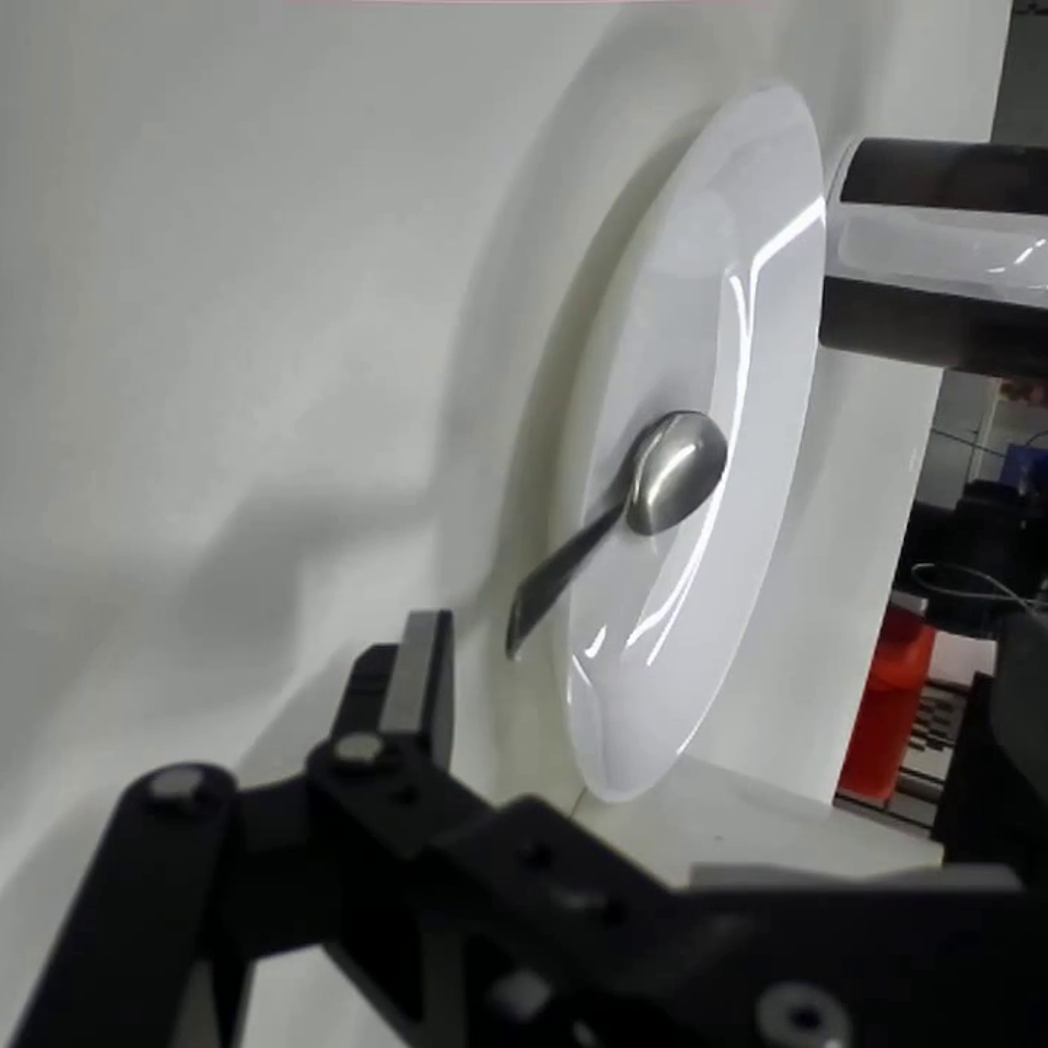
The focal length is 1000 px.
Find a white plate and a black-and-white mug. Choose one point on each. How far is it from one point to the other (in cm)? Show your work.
White plate: pixel (703, 336), depth ≈ 27.3 cm
Black-and-white mug: pixel (975, 227), depth ≈ 35.4 cm
Gap in the image plane ≈ 12.4 cm
Depth gap = 35.4 − 27.3 = 8.1 cm
Straight-line distance = √(gap in the image plane² + depth gap²) = √(12.4² + 8.1²) = 14.8 cm
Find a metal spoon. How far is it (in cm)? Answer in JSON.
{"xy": [677, 453], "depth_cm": 25.4}
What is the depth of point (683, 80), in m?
0.228
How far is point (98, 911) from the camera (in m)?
0.086
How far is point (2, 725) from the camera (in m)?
0.106
